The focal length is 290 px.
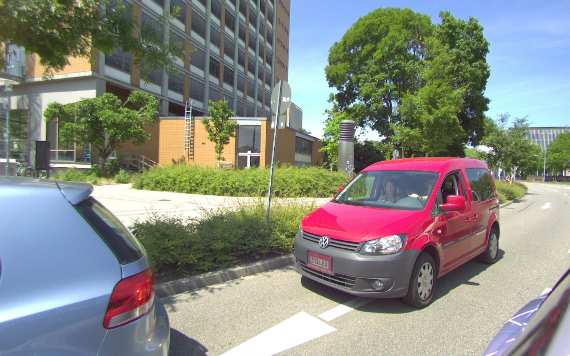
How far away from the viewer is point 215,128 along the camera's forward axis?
55.4ft

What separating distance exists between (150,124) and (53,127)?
10650 mm

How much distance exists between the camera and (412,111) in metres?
10.5

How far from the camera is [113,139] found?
74.1ft

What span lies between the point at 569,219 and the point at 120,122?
23.1 meters

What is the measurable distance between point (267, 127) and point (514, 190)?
18490 millimetres

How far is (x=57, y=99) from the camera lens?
2330 centimetres

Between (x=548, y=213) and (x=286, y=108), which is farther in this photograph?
(x=548, y=213)

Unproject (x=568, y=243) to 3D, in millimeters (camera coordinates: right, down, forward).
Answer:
(6580, 1515, 6736)

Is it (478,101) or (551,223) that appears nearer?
(551,223)

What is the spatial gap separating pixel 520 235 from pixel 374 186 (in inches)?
199

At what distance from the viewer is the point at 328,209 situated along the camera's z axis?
414 cm

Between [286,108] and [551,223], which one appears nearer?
[286,108]

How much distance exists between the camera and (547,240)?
273 inches

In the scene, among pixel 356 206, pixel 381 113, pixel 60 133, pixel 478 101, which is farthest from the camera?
pixel 381 113

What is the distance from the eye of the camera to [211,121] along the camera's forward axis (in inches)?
662

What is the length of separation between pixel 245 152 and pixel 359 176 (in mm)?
20627

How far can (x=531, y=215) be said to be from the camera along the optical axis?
37.5 ft

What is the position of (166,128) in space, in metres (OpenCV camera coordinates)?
(-9.48, -3.67, 24.44)

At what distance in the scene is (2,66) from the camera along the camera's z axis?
404 centimetres

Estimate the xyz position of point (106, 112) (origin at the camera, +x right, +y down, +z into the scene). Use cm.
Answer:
(-1133, -389, 1913)

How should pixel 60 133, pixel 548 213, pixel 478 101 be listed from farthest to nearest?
pixel 478 101, pixel 60 133, pixel 548 213

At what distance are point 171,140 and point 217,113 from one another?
920cm
